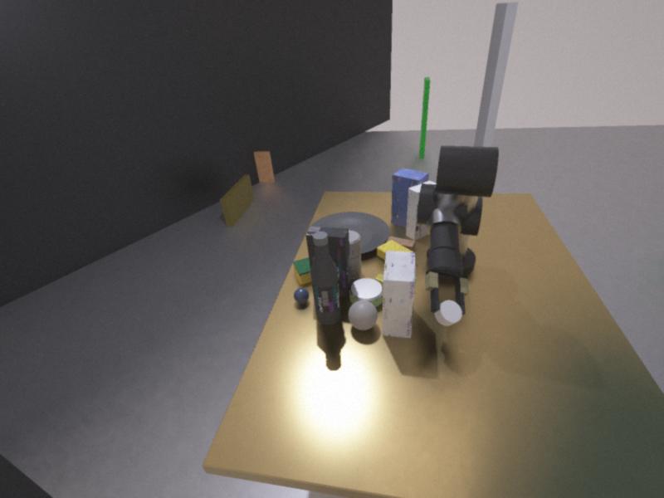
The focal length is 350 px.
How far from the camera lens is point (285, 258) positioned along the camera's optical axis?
2.62 meters

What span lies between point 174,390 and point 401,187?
1.49 m

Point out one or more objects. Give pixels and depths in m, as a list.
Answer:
- bottle (324, 282): 0.754 m
- cylinder (448, 313): 0.694 m
- box (398, 294): 0.709 m
- ball (363, 314): 0.765 m

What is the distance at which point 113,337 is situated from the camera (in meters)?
2.07

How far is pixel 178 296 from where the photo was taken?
7.685ft

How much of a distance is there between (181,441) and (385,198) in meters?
1.36

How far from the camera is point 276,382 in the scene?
705mm

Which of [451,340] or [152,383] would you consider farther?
[152,383]

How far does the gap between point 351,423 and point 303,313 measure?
30.4cm

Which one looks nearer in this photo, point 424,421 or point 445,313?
point 424,421

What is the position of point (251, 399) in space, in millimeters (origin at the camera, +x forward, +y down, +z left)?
(677, 292, 157)

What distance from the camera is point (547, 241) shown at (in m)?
1.04

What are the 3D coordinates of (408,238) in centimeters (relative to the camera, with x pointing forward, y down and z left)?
(110.9, -3.3, -24.4)

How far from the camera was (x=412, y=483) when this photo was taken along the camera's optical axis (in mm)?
539

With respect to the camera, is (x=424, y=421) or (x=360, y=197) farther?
(x=360, y=197)

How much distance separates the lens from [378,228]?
3.770 ft

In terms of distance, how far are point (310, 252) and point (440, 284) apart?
0.36 metres

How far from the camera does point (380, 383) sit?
0.69 meters
